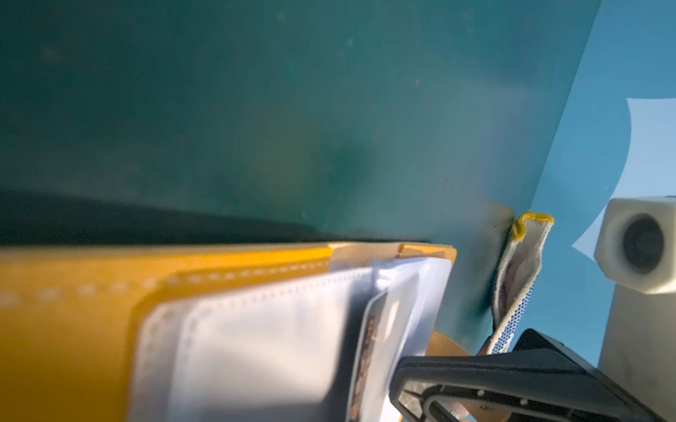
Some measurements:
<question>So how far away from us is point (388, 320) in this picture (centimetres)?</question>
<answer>Its depth is about 11.0cm.</answer>
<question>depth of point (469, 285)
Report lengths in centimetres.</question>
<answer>It's 26.6cm away.</answer>
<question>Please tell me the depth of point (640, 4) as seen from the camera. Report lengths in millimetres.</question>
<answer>Depth: 504mm.</answer>
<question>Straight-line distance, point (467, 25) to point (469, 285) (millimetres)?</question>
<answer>The distance is about 199mm.</answer>
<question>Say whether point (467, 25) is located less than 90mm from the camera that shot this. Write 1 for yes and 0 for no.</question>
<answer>0</answer>
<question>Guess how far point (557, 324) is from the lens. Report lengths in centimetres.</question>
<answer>Somewhere near 55.4cm.</answer>
